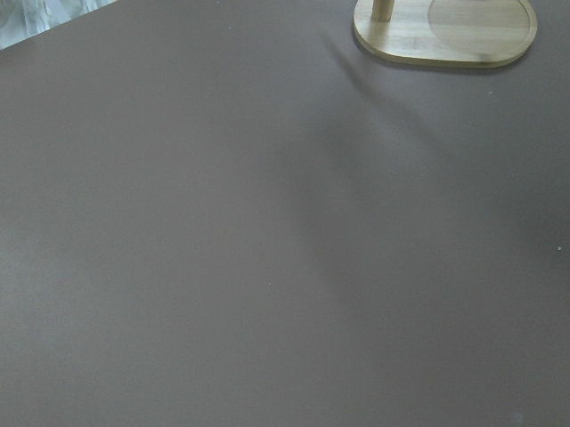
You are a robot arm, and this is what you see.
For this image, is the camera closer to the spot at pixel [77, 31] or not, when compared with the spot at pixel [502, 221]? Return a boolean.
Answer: false
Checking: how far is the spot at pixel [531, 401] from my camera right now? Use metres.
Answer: 0.353
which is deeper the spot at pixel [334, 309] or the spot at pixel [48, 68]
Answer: spot at pixel [48, 68]
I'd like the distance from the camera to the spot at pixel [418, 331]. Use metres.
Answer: 0.380
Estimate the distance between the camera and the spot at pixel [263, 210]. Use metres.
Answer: 0.434
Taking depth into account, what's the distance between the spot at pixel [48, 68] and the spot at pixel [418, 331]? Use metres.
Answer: 0.537
